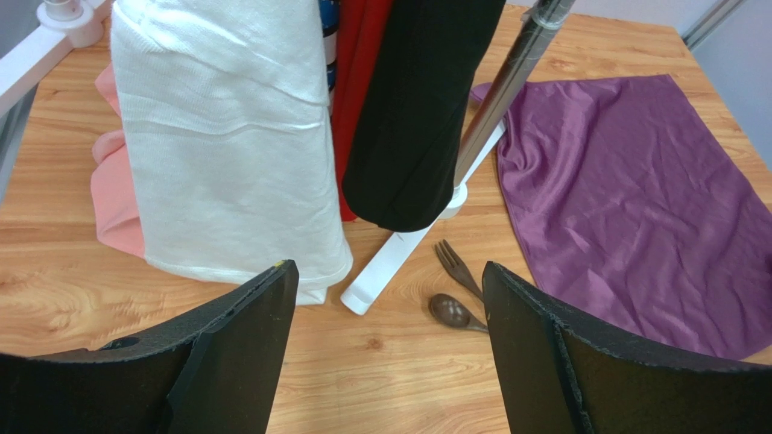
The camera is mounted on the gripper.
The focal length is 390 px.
I need to center on the matching dark wooden spoon near x=449, y=311. Shift left or right?
right

Along the tool's pointing axis, how far past the tip is the matching dark wooden spoon near x=449, y=311?
about 11.0 cm

How far are you from the dark wooden fork near x=456, y=269? Measure from the fingertips.
about 31.5 cm

